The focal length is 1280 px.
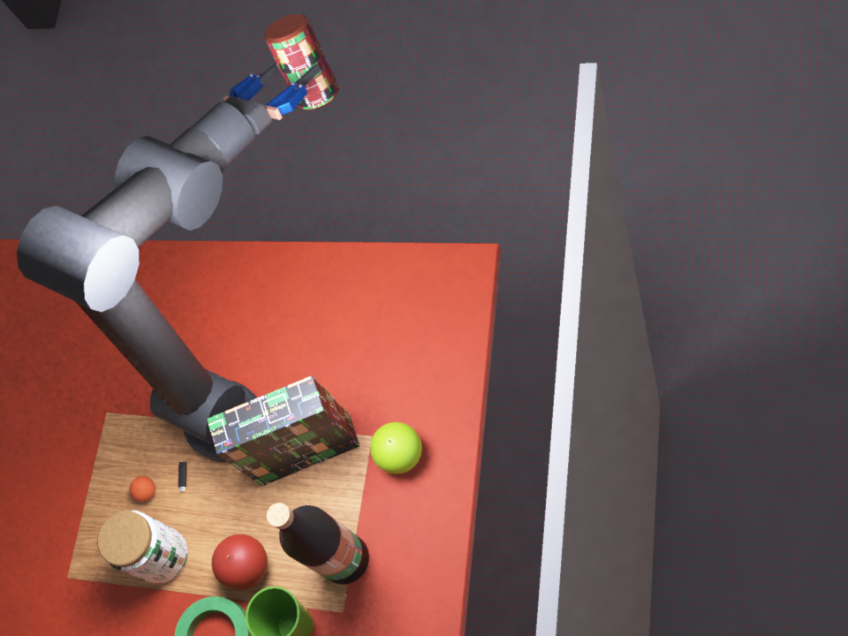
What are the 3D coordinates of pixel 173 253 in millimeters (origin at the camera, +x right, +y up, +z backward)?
(-421, 109, -2144)

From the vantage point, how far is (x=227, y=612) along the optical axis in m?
1.87

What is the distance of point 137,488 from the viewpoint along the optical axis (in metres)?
1.96

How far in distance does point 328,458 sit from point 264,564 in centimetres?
18.8

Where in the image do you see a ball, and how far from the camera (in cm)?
[142, 488], 195.8 cm

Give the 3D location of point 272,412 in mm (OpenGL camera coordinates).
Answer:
(-212, -133, -1789)

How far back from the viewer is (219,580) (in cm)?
185.9

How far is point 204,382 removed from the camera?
1821 mm

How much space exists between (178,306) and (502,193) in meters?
1.14

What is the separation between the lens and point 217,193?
1698mm

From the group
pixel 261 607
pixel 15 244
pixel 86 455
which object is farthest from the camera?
pixel 15 244

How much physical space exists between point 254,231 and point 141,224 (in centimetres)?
158.7

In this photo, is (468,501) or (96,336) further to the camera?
(96,336)

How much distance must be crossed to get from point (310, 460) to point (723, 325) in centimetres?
121.9

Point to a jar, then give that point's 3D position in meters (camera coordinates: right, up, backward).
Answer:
(142,547), at (-0.400, -0.326, -1.812)

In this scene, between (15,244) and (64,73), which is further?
(64,73)

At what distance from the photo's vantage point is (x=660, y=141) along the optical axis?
2.99 meters

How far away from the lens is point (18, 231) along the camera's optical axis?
130.32 inches

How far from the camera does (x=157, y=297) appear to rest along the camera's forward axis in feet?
6.95
